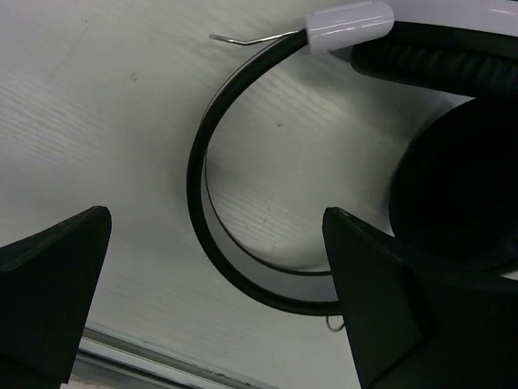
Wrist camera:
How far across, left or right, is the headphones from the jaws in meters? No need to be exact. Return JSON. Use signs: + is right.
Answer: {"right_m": 0.09}
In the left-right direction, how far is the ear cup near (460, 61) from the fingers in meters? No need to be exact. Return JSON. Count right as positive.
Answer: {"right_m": 0.10}
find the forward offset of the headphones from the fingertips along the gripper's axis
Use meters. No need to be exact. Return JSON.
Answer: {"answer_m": 0.05}
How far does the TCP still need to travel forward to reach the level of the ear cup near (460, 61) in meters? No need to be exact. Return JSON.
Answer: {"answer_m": 0.04}
